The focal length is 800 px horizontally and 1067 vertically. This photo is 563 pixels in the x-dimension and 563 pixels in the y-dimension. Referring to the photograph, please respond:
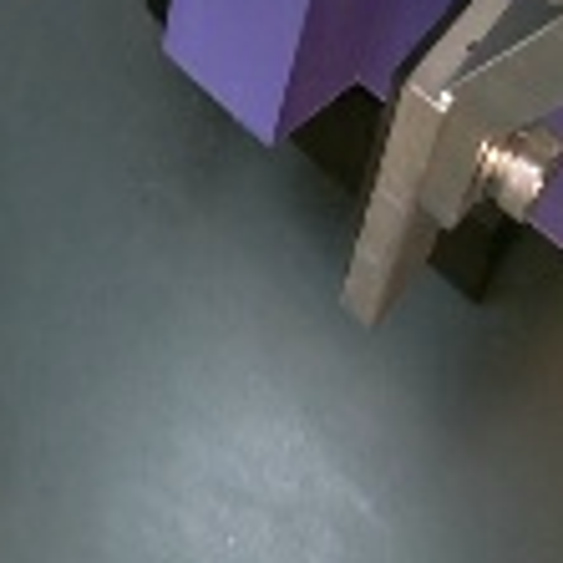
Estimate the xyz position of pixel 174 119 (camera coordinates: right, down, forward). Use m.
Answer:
(-0.033, -0.038, 0.246)

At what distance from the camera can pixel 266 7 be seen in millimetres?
151

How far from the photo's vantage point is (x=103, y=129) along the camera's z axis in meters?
0.248

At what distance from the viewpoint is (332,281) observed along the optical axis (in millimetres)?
229

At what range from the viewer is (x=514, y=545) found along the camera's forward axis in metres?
0.209

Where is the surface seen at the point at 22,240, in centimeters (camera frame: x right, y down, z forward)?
(-8.3, -1.0, 24.5)

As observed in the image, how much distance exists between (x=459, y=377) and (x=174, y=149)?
0.096 m

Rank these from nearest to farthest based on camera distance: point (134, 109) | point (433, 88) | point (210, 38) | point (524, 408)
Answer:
point (433, 88)
point (210, 38)
point (524, 408)
point (134, 109)

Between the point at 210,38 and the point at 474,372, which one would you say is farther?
the point at 474,372

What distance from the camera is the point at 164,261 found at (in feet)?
0.777

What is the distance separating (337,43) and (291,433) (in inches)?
3.50

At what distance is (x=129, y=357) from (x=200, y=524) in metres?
0.042

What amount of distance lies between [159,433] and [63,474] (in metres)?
0.031

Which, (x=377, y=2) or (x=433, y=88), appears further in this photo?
(x=377, y=2)

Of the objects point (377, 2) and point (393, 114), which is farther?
point (377, 2)

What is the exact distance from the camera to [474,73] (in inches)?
4.26

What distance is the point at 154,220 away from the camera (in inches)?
9.44

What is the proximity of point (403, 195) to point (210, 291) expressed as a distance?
0.390 ft

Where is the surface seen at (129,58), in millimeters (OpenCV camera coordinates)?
(-49, -54, 252)

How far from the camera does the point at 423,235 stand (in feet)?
0.433

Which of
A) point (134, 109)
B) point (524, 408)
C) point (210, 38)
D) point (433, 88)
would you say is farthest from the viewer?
point (134, 109)

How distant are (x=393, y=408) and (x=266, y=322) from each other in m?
0.039

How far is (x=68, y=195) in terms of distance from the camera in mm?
246
